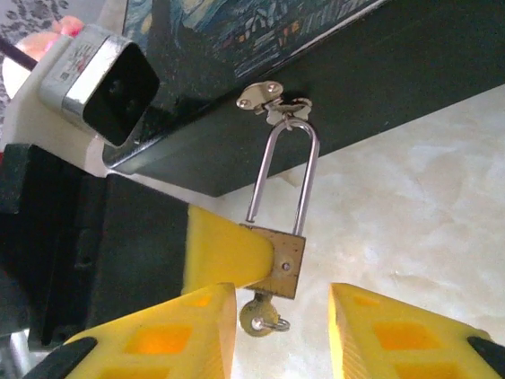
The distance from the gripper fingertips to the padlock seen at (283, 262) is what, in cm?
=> 5.1
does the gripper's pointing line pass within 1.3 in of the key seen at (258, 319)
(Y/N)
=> N.
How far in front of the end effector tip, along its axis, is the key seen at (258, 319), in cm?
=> 3.2
